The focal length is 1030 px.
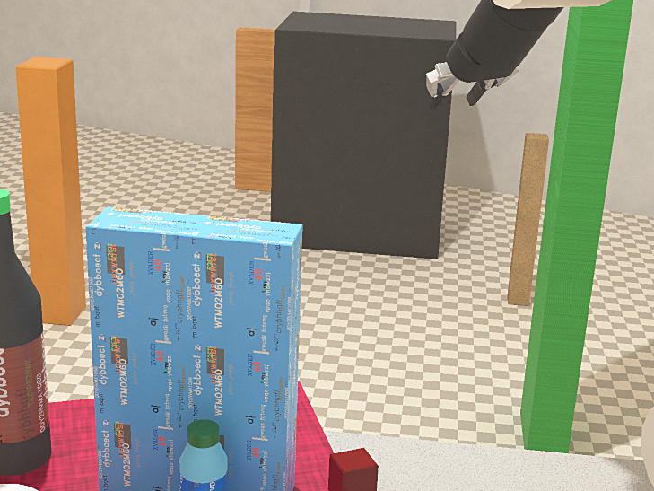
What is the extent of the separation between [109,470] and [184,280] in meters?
0.235

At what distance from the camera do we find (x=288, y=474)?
1040 millimetres

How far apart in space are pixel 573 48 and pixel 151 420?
1.373 metres

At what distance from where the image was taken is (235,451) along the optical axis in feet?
3.348

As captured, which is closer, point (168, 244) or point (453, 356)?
point (168, 244)

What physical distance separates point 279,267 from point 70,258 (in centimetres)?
204.4

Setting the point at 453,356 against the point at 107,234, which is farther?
the point at 453,356

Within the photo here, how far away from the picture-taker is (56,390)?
2591 mm

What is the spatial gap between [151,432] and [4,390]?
161 mm

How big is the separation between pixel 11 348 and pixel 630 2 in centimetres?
141.8

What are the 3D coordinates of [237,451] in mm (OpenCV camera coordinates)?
(-89, 203, 1020)

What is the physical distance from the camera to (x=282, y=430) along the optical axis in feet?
3.293

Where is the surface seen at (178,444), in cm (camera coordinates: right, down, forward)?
(-14.7, 19.8, 102.8)

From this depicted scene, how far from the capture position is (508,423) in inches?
99.43

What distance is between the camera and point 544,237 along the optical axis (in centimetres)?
234.0

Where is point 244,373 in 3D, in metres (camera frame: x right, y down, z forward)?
(-0.079, 0.123, 0.987)

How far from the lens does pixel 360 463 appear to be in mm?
1054

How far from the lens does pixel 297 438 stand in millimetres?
1177

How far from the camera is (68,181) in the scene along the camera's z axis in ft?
9.211

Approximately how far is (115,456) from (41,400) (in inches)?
4.24
